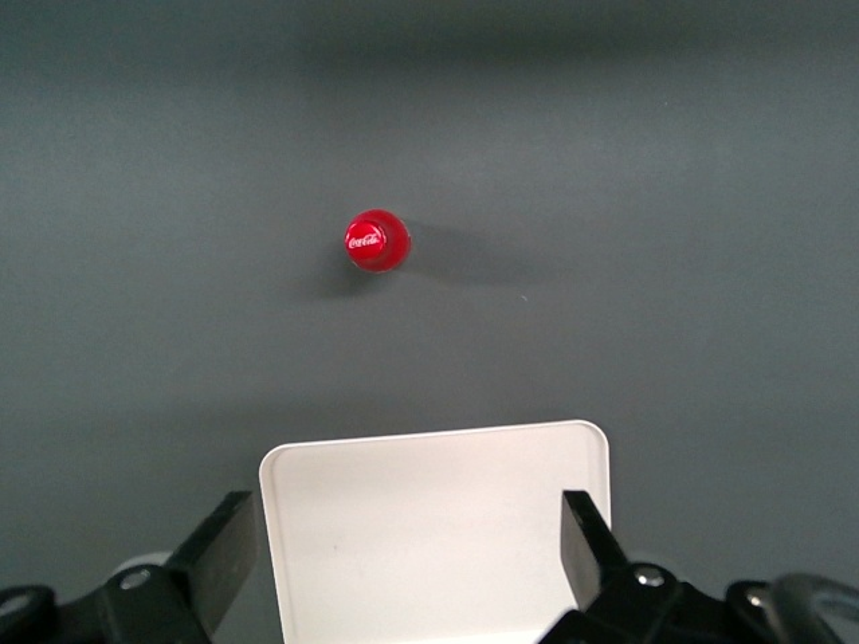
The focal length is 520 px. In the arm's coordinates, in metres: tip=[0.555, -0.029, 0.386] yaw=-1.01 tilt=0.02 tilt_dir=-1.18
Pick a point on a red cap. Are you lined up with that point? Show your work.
Red cap: at (377, 240)
Where the gripper would land: (420, 324)
Gap right in the image ≈ -0.026 m
Gap up in the image ≈ 0.083 m
Image right, in the arm's axes = (cos(yaw), sin(yaw)) = (cos(-1.01), sin(-1.01)) = (0.532, -0.847)
Image up, in the arm's axes = (-sin(yaw), cos(yaw)) = (0.847, 0.532)
Move = gap right × image right + gap up × image up = -0.026 × (0.532, -0.847) + 0.083 × (0.847, 0.532) = (0.056, 0.066) m
Target = tip + move = (0.555, -0.029) + (0.056, 0.066) = (0.611, 0.037) m
Distance to move = √(0.056² + 0.066²) = 0.087 m
Lined up (within 0.02 m)? 0.087 ≥ 0.02, so no
